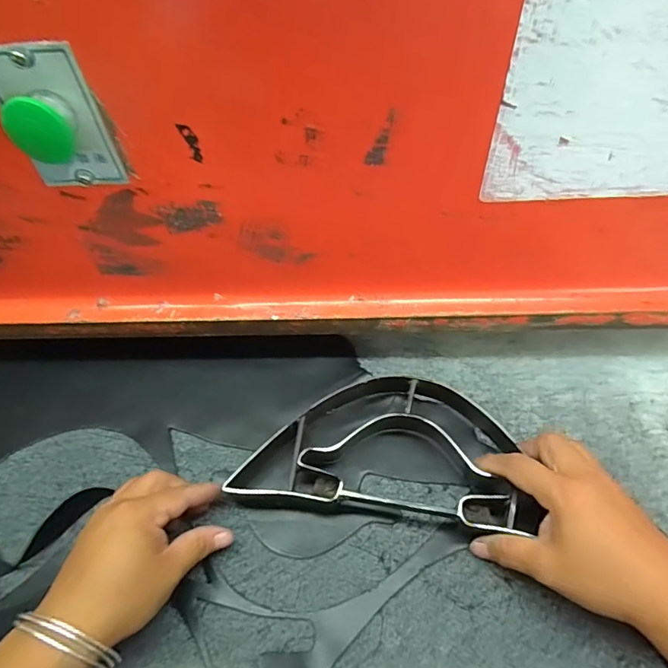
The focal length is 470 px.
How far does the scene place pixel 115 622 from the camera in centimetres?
28.1

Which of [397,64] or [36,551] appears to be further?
[36,551]

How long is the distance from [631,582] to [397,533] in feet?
0.513

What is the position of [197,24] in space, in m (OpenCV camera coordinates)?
(-0.074, -0.168, 0.260)

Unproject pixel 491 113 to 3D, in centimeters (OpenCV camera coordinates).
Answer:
(9.6, -13.4, 29.2)

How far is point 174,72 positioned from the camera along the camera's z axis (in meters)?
0.279

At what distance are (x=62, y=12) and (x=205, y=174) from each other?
0.112 metres

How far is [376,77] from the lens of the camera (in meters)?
0.279

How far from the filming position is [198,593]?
1.146ft

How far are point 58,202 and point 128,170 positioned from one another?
0.065 m

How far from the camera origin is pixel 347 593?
1.134 ft

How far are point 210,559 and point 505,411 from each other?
0.914ft

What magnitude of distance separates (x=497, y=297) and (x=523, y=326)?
0.109 feet

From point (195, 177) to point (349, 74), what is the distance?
12.5 cm

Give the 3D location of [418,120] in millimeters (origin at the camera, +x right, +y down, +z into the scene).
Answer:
(53, -132, 297)

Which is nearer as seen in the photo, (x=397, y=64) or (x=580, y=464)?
(x=397, y=64)

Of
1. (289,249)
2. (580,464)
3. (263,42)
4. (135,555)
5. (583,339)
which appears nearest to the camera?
(263,42)

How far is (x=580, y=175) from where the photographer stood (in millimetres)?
326

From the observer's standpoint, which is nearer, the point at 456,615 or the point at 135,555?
the point at 135,555

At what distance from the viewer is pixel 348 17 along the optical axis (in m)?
0.253

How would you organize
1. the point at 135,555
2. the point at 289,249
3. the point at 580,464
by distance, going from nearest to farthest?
1. the point at 135,555
2. the point at 580,464
3. the point at 289,249

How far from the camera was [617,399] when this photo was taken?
1.408 feet

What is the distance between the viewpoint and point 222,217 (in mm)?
359
